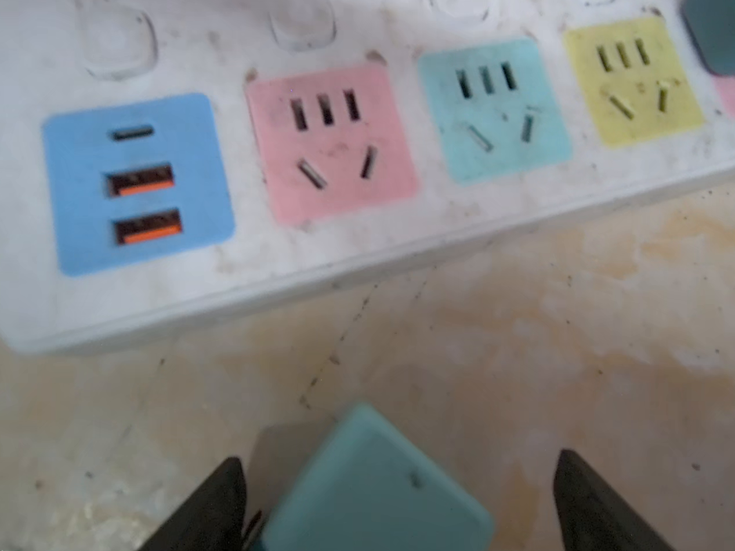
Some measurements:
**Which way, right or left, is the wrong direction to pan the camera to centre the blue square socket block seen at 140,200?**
right

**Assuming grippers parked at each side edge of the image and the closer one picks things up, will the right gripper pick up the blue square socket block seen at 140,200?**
no

